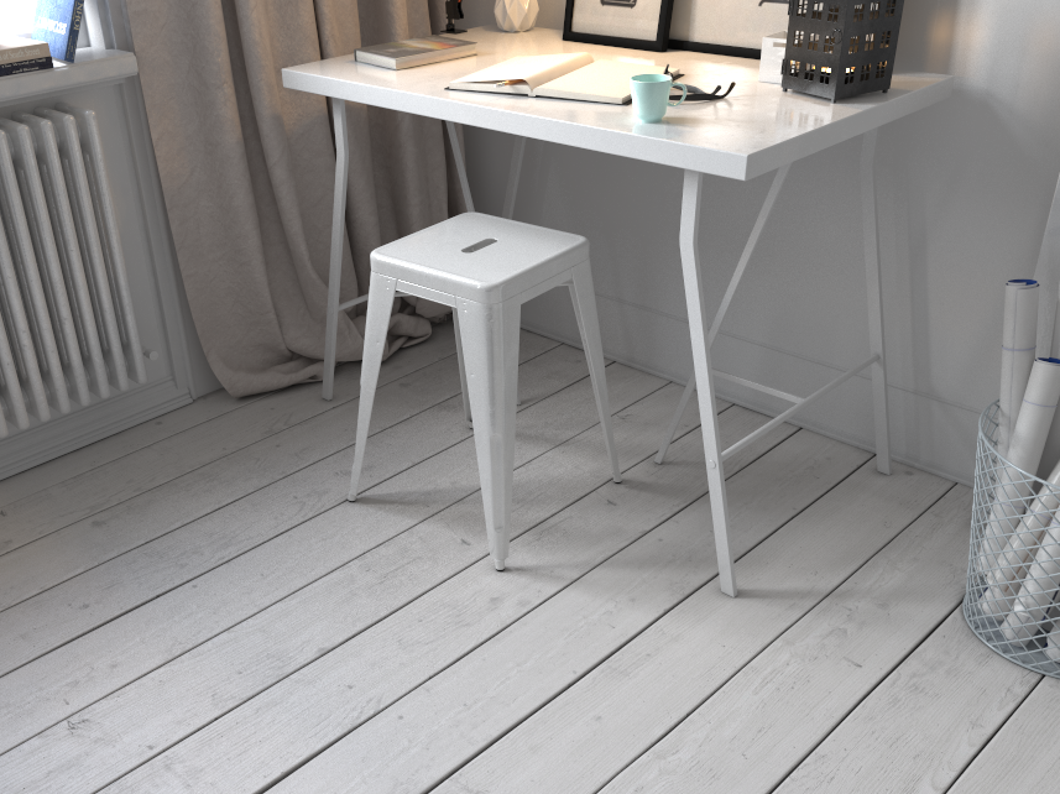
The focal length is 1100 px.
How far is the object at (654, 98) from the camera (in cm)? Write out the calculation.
Endpoints: (651, 73), (651, 123)
Actual size ~ 7.8 cm
Size in the image = 123 - 73 = 50 px
Depth = focal length * actual size / size in the image = 1100 * 7.8 / 50 = 171.6 cm
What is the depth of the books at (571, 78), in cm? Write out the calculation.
Endpoints: (448, 87), (664, 69)
Actual size ~ 39.1 cm
Size in the image = sqrt((664 - 448)**2 + (87 - 69)**2) = 217 px
Depth = focal length * actual size / size in the image = 1100 * 39.1 / 217 = 198.2 cm
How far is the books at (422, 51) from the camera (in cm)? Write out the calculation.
Endpoints: (357, 61), (475, 43)
Actual size ~ 24.7 cm
Size in the image = sqrt((475 - 357)**2 + (61 - 43)**2) = 119 px
Depth = focal length * actual size / size in the image = 1100 * 24.7 / 119 = 228.3 cm
